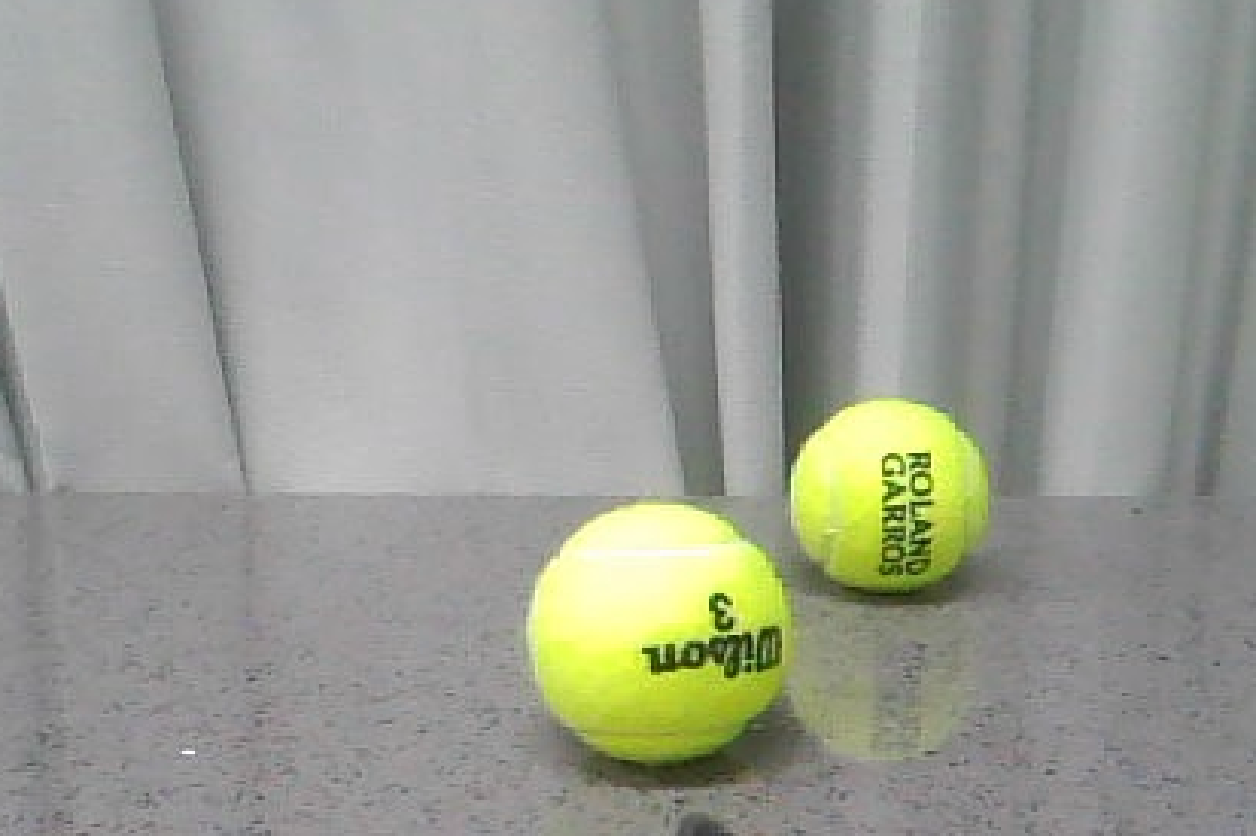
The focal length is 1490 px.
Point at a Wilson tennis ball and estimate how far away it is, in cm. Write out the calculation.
Pixel: (655, 633)
Endpoints: (567, 542), (747, 723)
Span in pixels = sqrt((747 - 567)^2 + (723 - 542)^2) = 255 px
Real span ≈ 6.5 cm
Depth = focal length * real span / span in pixels = 1490 * 6.5 / 255 = 38.0 cm
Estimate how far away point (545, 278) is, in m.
0.634
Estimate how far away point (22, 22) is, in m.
0.595
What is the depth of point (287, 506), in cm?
66.1
